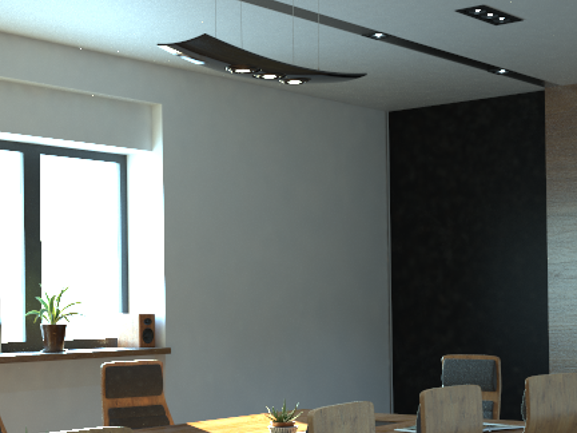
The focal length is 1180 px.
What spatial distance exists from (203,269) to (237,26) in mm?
2768

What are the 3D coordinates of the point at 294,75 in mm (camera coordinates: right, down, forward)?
(29, -670, 5719)

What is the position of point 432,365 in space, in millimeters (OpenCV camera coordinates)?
(1659, 1721, 13572)

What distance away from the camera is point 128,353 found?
10644 mm

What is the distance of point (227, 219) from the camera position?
1189cm

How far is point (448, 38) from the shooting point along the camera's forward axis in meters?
10.3

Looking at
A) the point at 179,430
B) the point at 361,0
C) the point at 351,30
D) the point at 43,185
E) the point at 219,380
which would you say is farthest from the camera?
the point at 219,380

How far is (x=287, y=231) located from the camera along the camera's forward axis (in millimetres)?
12608

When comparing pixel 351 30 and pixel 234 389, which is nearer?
pixel 351 30

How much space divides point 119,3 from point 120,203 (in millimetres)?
2871

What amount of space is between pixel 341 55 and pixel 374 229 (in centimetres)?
335

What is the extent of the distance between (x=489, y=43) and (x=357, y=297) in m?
3.97

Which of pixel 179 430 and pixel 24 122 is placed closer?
pixel 179 430

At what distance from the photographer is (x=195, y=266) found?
37.7 feet

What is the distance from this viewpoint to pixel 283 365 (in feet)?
40.8

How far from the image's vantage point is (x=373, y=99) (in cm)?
1331

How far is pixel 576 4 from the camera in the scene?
9.22 meters

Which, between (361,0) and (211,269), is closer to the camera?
(361,0)

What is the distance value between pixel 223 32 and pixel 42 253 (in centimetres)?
261

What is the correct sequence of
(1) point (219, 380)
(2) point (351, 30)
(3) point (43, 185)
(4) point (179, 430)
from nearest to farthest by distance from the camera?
(4) point (179, 430) < (2) point (351, 30) < (3) point (43, 185) < (1) point (219, 380)

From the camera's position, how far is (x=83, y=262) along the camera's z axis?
11077 mm

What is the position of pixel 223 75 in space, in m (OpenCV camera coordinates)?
(-0.64, -1.39, 11.83)

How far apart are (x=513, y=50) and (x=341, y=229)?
3334mm
